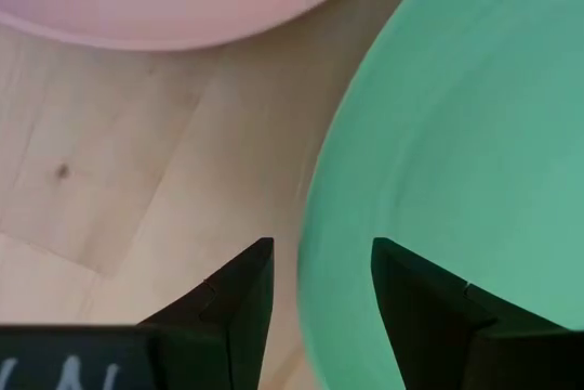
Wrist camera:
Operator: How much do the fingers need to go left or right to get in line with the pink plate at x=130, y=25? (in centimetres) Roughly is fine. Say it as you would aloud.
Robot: left six centimetres
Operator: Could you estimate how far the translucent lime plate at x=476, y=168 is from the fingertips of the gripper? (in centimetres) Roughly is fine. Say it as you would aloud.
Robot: seven centimetres
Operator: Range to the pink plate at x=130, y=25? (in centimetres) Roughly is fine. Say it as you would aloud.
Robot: eleven centimetres
